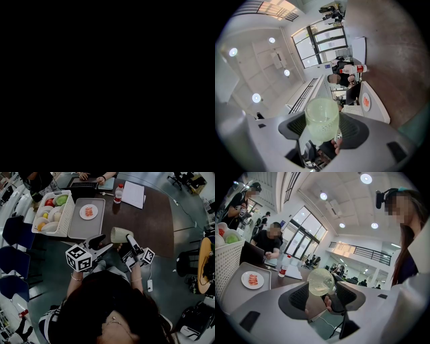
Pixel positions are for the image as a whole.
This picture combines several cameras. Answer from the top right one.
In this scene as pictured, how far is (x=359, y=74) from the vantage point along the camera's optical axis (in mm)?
468

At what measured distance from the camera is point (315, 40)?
306.9 cm

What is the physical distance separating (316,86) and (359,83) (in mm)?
2946

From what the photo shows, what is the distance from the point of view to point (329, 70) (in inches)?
160.14

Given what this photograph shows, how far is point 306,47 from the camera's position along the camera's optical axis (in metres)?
3.47

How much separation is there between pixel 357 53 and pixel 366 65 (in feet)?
0.65

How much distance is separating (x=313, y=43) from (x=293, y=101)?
464.8cm

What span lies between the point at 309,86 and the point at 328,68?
2134 mm

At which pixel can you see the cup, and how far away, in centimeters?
[322, 120], 8.5 centimeters

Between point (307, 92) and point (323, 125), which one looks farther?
point (307, 92)

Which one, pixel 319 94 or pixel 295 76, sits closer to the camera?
pixel 319 94

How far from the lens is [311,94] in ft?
8.96

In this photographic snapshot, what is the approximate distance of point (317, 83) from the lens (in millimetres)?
3499

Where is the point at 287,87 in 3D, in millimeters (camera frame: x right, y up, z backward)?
(-3234, -1, -4057)

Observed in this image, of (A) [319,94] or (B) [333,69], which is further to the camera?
(A) [319,94]

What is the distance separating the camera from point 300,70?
4.59m

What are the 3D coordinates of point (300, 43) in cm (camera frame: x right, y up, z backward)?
(-189.4, 369.5, -334.6)

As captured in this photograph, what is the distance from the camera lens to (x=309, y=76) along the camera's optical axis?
195.49 inches
